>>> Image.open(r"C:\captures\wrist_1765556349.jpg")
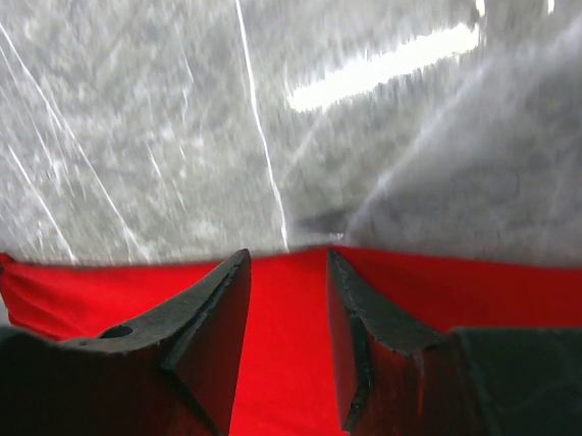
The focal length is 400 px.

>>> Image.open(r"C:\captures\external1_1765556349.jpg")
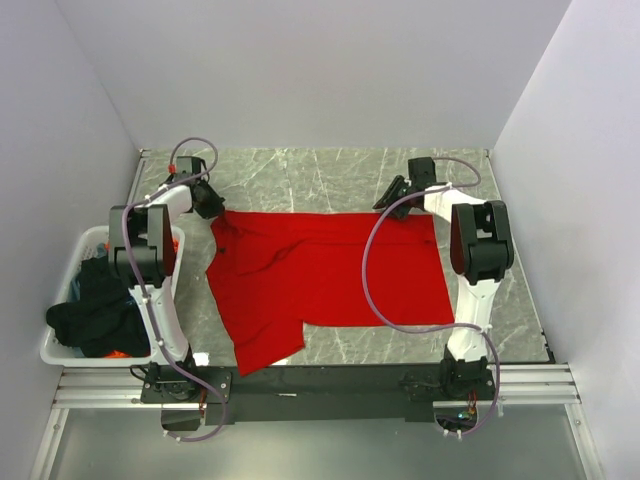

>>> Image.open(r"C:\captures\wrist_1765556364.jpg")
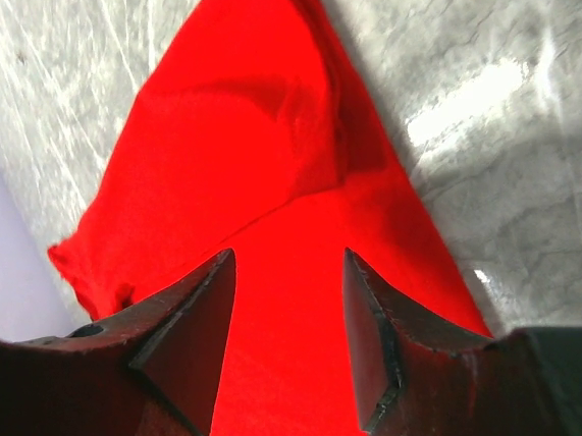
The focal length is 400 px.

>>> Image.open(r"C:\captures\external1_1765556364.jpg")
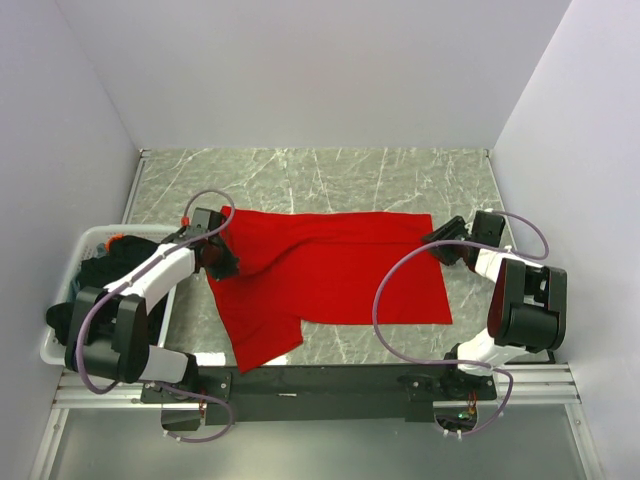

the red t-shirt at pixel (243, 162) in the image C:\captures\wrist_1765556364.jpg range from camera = 0.203 metres
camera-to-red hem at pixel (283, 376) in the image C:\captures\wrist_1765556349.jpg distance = 0.207 metres
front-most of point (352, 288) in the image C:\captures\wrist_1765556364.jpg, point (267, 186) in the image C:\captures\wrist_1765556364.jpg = point (352, 288) in the image C:\captures\wrist_1765556364.jpg
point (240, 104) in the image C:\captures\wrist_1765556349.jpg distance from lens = 0.147 metres
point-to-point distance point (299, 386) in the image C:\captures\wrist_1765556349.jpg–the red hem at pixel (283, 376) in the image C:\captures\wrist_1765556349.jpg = 0.009 metres
